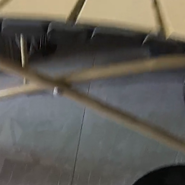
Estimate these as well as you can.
Query: What is the depth value of the grey tiled floor near [69, 145], in cm? No need to be exact. Say it as you would aloud.
Result: Seventy-two centimetres.
Query: Distance, the point at [22, 144] to the grey tiled floor near [69, 145], in cm? No need to be exact. Say it as you would aloud.
Result: Thirteen centimetres.
Query: What is the depth value of the point at [130, 20], in cm? No need to be exact. Say it as you would aloud.
Result: Seventeen centimetres.
Query: Depth-wise, which is further back, the point at [158, 111] or the point at [61, 24]?
Result: The point at [158, 111].
Query: Tell me if the point at [96, 101] is nearer to the camera than 20 centimetres. True or false?
Result: False.
